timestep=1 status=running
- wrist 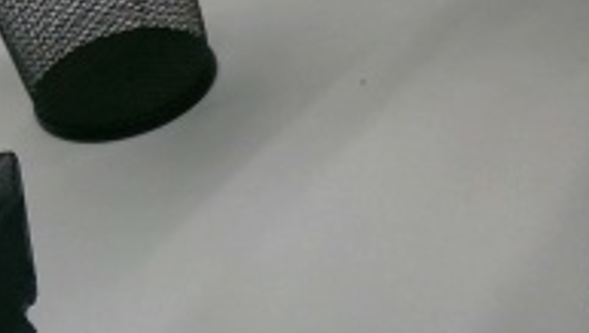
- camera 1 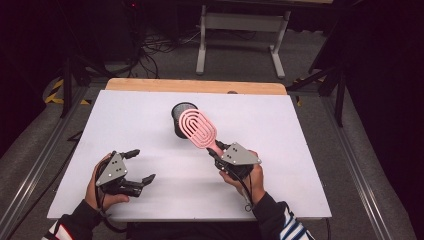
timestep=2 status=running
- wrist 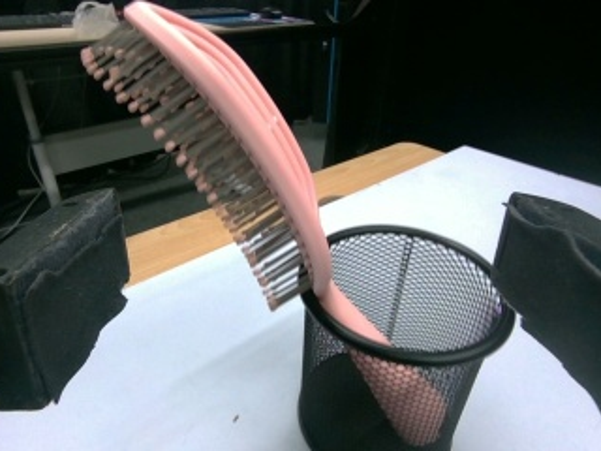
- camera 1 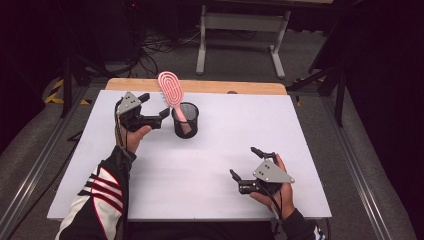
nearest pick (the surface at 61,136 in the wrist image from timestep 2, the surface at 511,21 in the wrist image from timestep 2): The surface at 511,21 in the wrist image from timestep 2
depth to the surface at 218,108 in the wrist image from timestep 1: 28.0cm
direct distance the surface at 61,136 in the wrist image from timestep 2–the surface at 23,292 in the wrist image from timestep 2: 167.2cm
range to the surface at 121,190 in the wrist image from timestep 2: 189.7cm
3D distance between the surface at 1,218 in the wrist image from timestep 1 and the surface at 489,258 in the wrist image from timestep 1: 15.1cm
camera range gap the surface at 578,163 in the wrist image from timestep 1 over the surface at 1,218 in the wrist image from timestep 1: 14.0cm
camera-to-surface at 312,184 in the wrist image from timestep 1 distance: 23.5cm
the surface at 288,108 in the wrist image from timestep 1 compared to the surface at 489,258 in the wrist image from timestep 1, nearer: The surface at 489,258 in the wrist image from timestep 1
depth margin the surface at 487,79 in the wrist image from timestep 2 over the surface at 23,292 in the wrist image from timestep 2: 114.1cm
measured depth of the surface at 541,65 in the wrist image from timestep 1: 27.1cm
